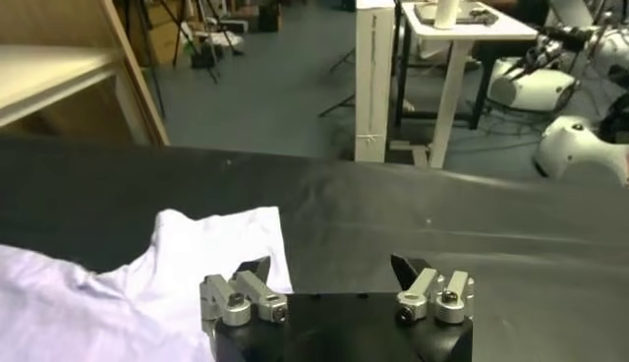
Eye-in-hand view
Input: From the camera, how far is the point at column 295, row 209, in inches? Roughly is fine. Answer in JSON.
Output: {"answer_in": 15}
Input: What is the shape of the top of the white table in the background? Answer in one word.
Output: Rectangular
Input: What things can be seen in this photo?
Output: A white cloth garment on a black surface, metal gripper fingers, a white table, tripod-like stands, and some white equipment on the floor are in view.
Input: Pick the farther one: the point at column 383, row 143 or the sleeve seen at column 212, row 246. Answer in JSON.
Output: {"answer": "point at column 383, row 143"}
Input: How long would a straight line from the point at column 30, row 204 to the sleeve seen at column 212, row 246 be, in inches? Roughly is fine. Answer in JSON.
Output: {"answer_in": 11}
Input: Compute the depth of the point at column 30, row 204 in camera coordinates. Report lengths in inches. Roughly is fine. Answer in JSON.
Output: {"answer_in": 16}
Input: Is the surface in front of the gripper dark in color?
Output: Yes, it is black.
